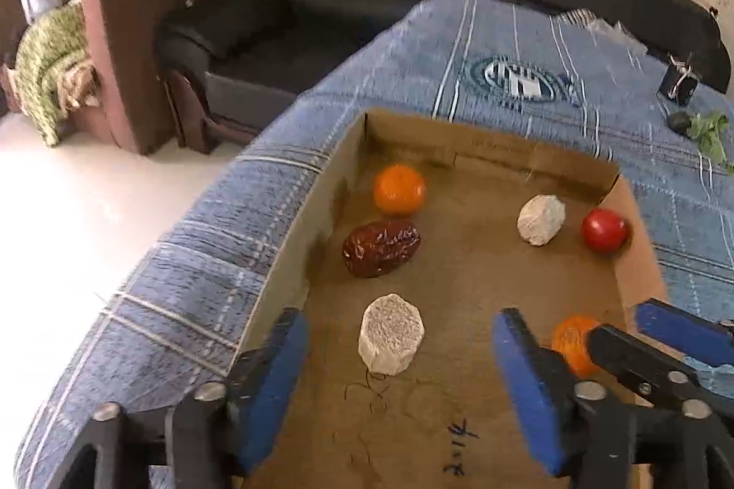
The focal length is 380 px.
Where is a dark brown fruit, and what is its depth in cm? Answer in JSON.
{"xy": [376, 249], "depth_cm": 20.1}
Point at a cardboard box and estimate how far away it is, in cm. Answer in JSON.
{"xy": [404, 488], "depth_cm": 13.3}
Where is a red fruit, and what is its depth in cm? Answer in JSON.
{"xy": [604, 229], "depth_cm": 23.1}
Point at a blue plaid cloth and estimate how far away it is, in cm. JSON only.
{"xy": [469, 58], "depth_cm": 43.0}
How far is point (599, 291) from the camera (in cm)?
22.0
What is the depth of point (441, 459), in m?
0.143
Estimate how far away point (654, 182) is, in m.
0.312
